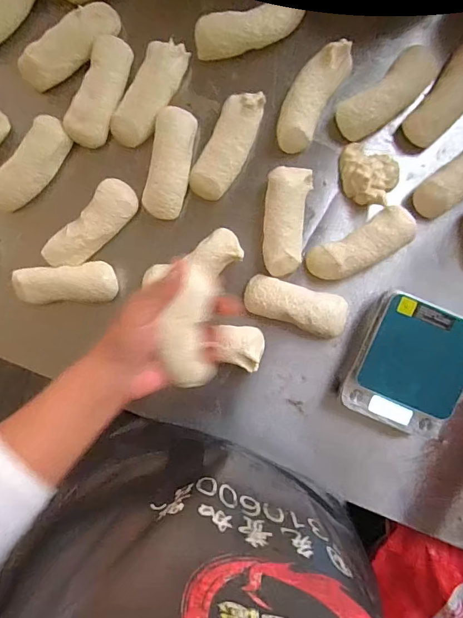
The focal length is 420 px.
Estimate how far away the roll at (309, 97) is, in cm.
42.5
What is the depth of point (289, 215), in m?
0.424
